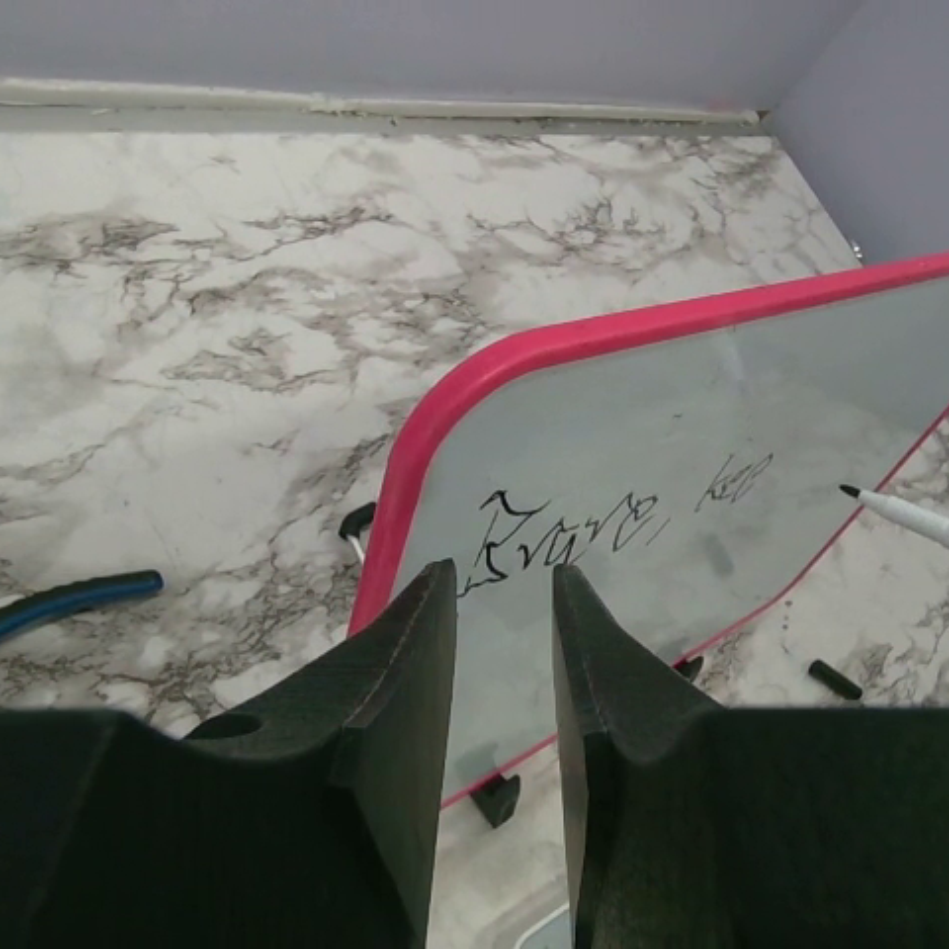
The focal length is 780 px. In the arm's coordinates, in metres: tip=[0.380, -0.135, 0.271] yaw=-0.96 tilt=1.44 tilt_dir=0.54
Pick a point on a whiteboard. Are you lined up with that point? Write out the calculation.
Whiteboard: at (665, 449)
Going straight down, the gripper lands at: (268, 794)
Gap right in the image ≈ 0.053 m
Gap up in the image ≈ 0.055 m
Image right, in the arm's axes = (cos(yaw), sin(yaw)) = (cos(-0.96), sin(-0.96)) = (0.574, -0.819)
Image up, in the arm's axes = (-sin(yaw), cos(yaw)) = (0.819, 0.574)
Move = gap right · image right + gap up · image up = 0.053 · (0.574, -0.819) + 0.055 · (0.819, 0.574) = (0.075, -0.012) m
New position = tip + move = (0.380, -0.135) + (0.075, -0.012) = (0.455, -0.147) m
Length of the move = √(0.075² + (-0.012)²) = 0.076 m
Lined up (within 0.02 m)? 0.076 ≥ 0.02, so no
